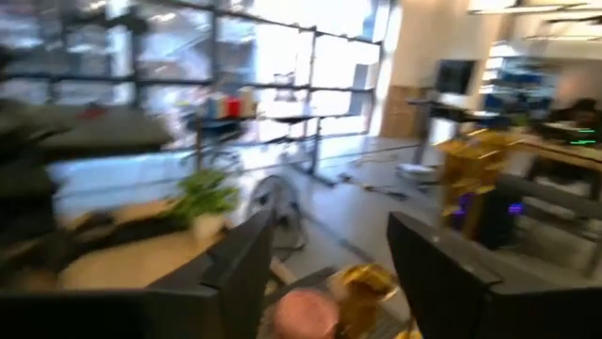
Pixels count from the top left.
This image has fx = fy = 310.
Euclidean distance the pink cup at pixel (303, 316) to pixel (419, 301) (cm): 25
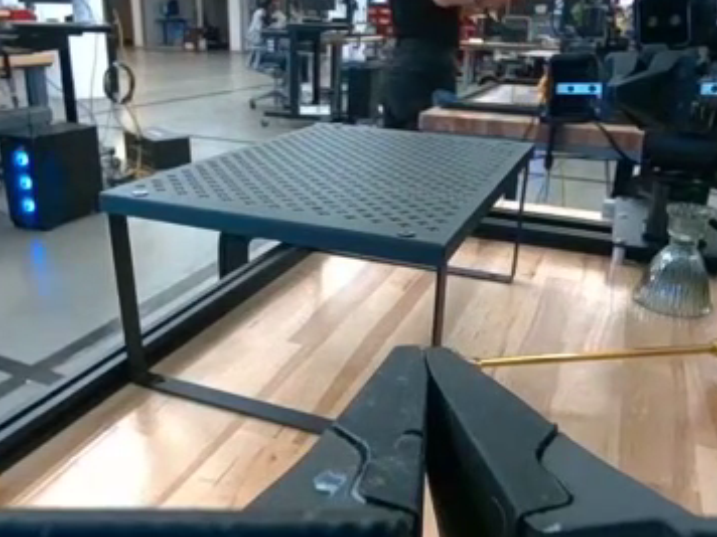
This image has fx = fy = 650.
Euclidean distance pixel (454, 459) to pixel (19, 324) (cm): 252
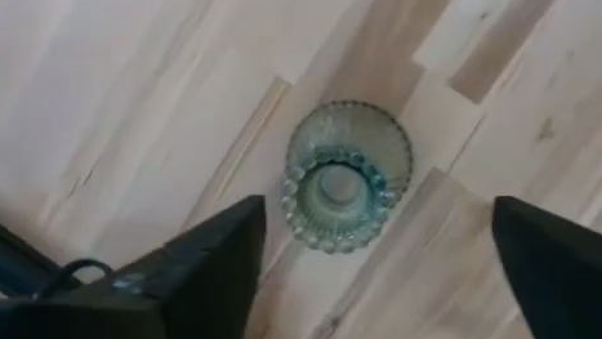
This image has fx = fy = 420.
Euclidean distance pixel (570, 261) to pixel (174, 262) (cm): 7
